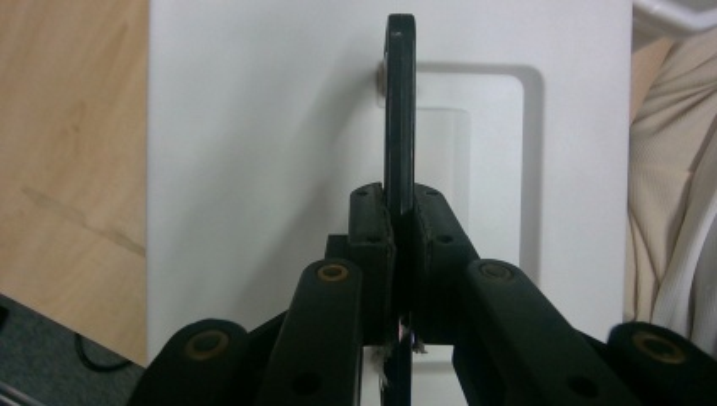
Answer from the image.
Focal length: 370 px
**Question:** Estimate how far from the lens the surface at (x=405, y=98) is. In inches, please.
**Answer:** I'd say 3.7 inches.

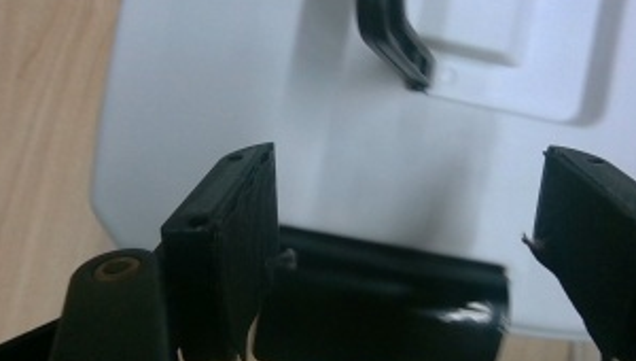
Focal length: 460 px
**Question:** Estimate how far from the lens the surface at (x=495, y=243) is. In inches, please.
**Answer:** I'd say 5.0 inches.

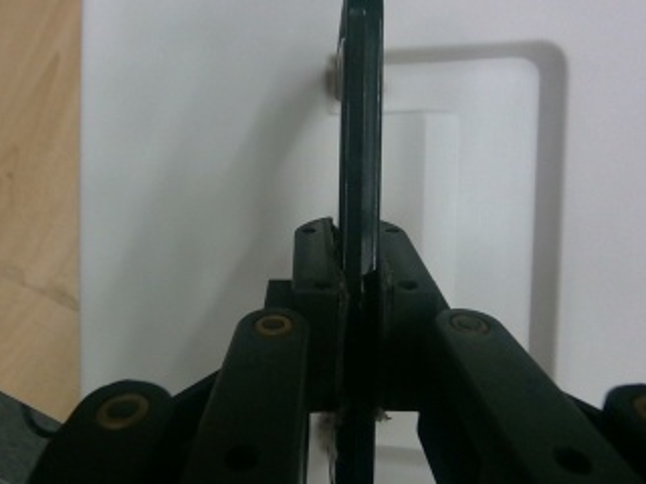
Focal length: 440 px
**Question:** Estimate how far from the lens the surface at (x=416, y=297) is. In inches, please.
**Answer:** I'd say 3.1 inches.

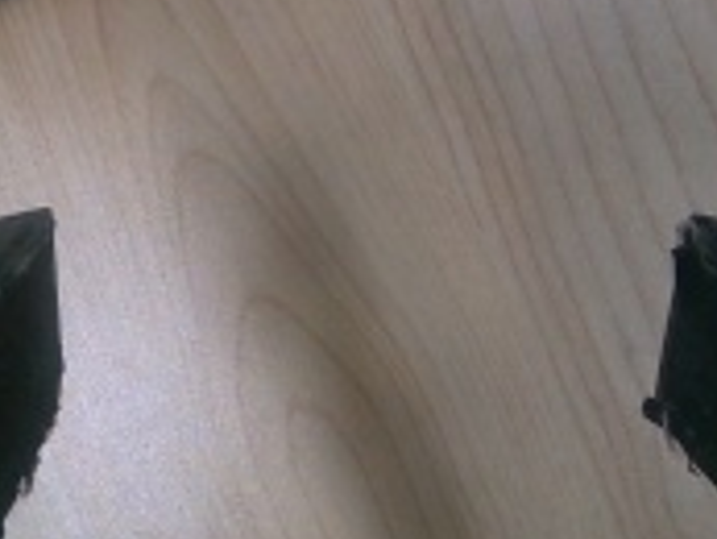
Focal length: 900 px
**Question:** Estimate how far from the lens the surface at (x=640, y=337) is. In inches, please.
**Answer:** I'd say 6.8 inches.

